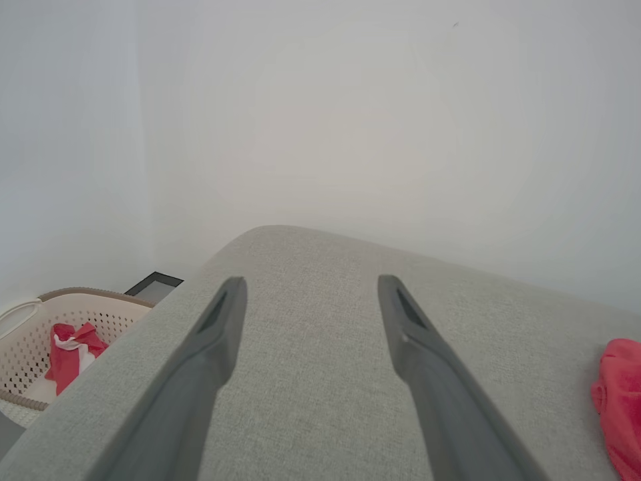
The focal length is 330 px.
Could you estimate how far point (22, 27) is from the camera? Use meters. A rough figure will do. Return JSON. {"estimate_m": 0.48}
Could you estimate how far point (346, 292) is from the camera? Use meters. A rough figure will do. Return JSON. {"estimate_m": 0.39}
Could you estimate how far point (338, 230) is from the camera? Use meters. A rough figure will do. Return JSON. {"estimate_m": 0.72}
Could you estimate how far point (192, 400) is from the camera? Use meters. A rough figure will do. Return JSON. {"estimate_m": 0.07}
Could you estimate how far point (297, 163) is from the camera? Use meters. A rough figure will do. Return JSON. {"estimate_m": 0.68}
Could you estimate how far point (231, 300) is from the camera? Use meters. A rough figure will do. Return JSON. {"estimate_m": 0.09}
